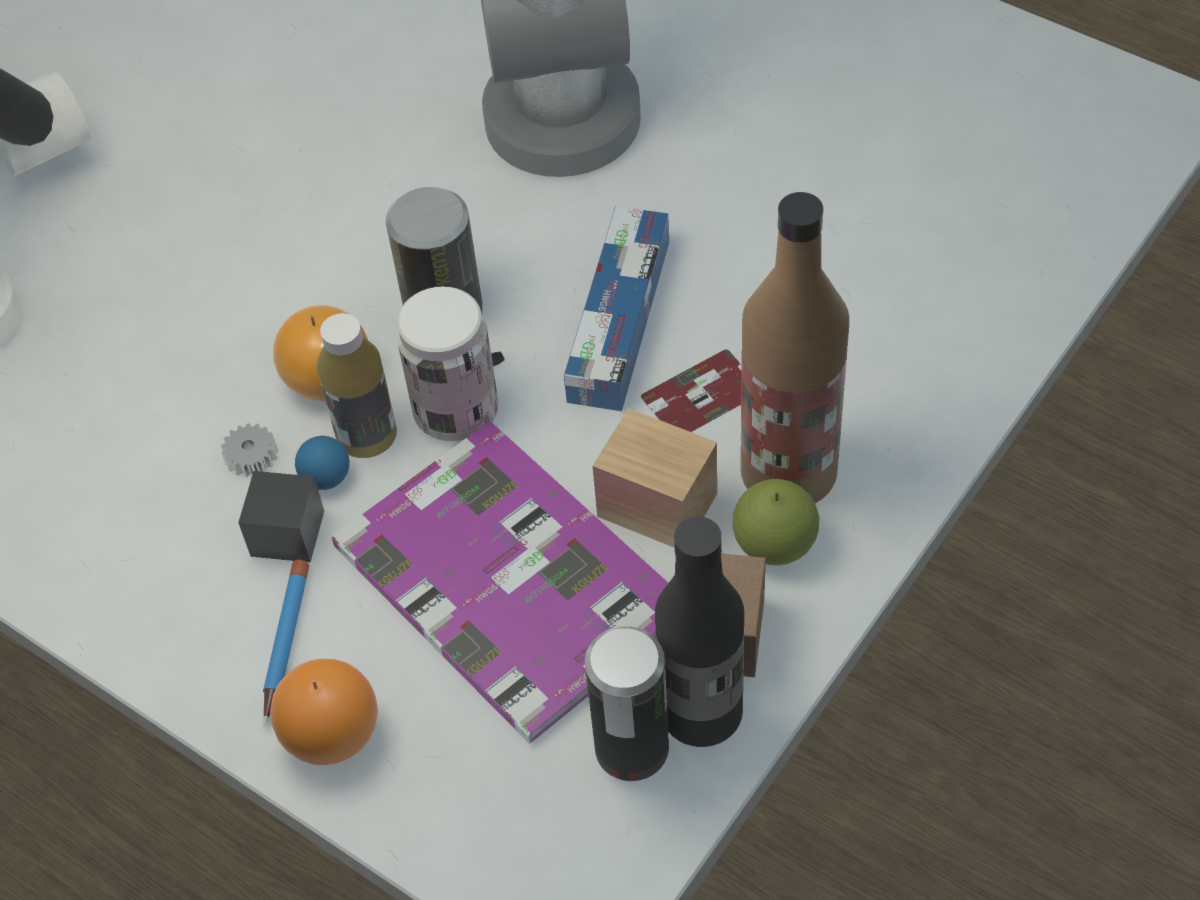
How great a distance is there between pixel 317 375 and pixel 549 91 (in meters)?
0.335

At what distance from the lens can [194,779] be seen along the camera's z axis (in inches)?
95.26

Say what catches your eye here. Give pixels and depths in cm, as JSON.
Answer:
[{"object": "bottle", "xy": [701, 639], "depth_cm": 130.0}, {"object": "jar", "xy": [447, 363], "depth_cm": 150.4}]

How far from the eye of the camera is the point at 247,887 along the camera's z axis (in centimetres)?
233.4

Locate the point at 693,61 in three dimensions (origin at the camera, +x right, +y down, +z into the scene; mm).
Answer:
(86, -358, 1825)

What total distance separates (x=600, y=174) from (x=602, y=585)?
0.434m

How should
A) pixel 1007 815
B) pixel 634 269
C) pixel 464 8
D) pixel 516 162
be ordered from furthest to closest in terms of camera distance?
1. pixel 1007 815
2. pixel 464 8
3. pixel 516 162
4. pixel 634 269

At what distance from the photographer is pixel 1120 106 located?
1.764 m

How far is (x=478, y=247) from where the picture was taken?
1706 mm

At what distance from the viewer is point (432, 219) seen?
1.563m

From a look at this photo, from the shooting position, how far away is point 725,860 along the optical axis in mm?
2323

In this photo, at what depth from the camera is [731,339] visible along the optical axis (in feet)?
5.357

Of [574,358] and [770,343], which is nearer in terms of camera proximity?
[770,343]

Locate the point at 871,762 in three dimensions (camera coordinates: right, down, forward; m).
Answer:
(0.327, 0.377, 2.386)

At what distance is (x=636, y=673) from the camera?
130.3cm

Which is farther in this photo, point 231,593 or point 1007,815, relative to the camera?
point 1007,815

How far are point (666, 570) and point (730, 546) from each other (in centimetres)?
5.3

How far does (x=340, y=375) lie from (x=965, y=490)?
489 mm
